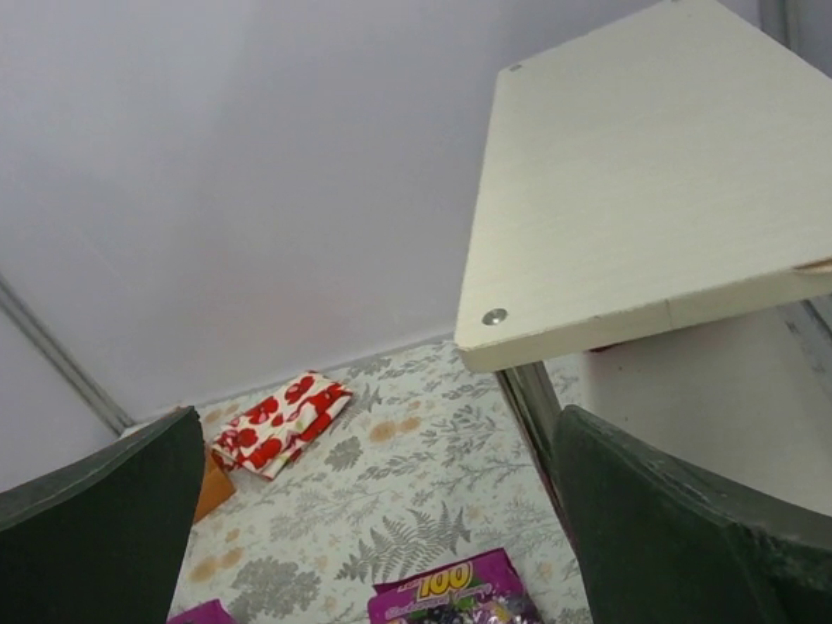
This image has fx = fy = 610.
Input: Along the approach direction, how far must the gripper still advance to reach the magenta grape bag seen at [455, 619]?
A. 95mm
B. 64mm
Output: B
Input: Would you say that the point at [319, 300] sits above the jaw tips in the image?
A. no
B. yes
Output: B
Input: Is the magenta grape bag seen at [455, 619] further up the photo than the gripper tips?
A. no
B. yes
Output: A
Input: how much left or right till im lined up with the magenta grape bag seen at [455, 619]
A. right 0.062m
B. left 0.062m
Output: A
